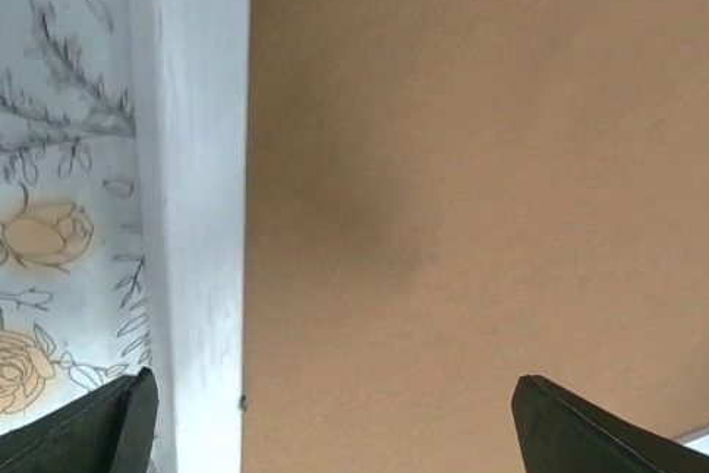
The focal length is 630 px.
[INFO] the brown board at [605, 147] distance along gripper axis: 8.5 centimetres
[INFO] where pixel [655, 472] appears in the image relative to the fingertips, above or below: below
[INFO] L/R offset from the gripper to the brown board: right by 8.6 centimetres
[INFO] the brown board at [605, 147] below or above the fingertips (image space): above
